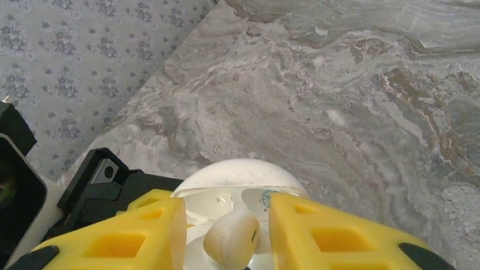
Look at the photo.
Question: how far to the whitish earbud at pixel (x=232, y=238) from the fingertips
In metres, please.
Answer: 0.011 metres.

